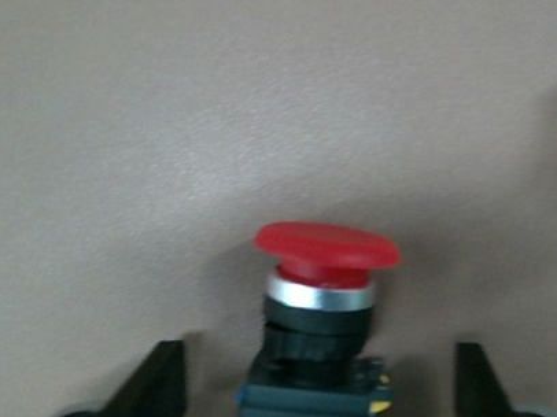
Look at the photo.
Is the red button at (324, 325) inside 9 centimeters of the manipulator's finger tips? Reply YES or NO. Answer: YES.
